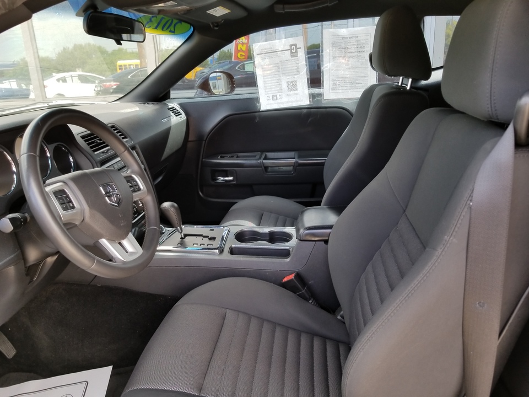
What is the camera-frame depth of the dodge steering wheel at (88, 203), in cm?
86.0
